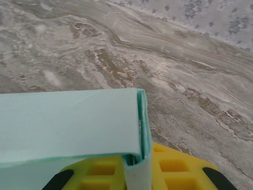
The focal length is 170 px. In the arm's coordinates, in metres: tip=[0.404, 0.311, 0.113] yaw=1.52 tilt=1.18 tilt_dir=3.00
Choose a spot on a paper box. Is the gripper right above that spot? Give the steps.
Paper box: pixel (71, 121)
Where the gripper would land: (117, 186)
Gap right in the picture ≈ -0.032 m
Gap up in the picture ≈ -0.007 m, ignoring height (the point only appears above the landing spot because of the viewpoint)
Picture right, in the arm's axes = (cos(yaw), sin(yaw)) = (cos(1.52), sin(1.52)) = (0.051, 0.999)
Picture up, in the arm's axes = (-sin(yaw), cos(yaw)) = (-0.999, 0.051)
Move = gap right × picture right + gap up × picture up = -0.032 × (0.051, 0.999) + (-0.007) × (-0.999, 0.051) = (0.005, -0.032) m
Target = tip + move = (0.404, 0.311) + (0.005, -0.032) = (0.409, 0.279) m
Distance to move = √(0.005² + (-0.032)²) = 0.032 m
Lined up (within 0.02 m)? 0.032 ≥ 0.02, so no
